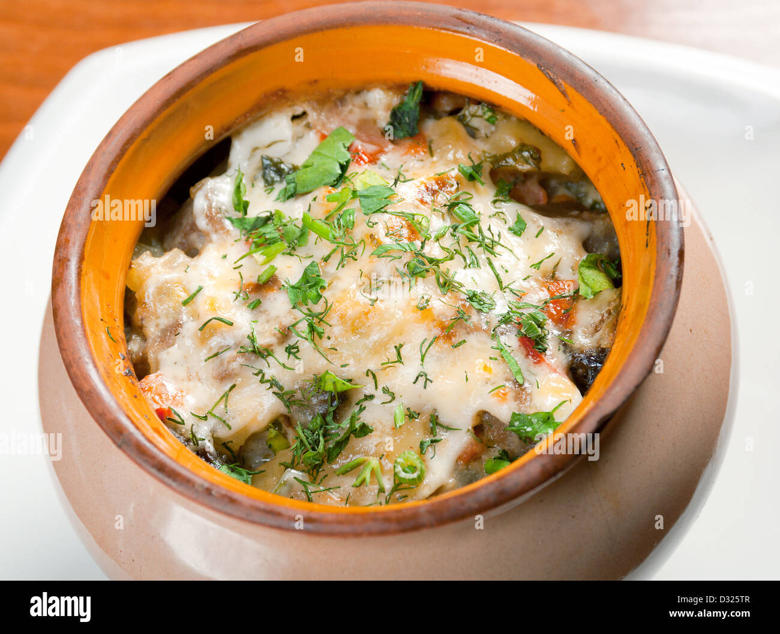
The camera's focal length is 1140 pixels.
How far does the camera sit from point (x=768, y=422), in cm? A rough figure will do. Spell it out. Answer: twenty-five centimetres
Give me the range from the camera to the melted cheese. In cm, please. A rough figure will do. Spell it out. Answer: twenty centimetres
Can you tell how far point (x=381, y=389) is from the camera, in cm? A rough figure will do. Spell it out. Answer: twenty centimetres
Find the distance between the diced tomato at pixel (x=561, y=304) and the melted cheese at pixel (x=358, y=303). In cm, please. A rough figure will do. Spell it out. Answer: four centimetres
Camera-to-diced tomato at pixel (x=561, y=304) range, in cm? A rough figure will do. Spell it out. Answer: twenty centimetres
